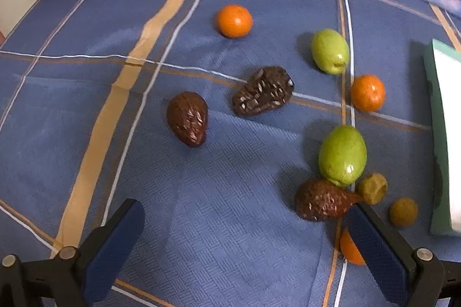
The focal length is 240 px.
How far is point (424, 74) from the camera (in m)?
0.24
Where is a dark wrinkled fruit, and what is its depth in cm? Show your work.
Location: (269, 89)
Edges: (234, 111), (289, 76)
Size in the image = √((289 − 234)² + (111 − 76)²) = 65 px
True size ≈ 5.5 cm
Depth = focal length × true size ÷ size in the image = 240 × 5.5 ÷ 65 = 20.3 cm
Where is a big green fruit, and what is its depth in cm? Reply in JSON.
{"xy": [342, 153], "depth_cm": 16.6}
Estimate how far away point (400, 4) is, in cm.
30.1
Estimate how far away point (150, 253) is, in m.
0.16
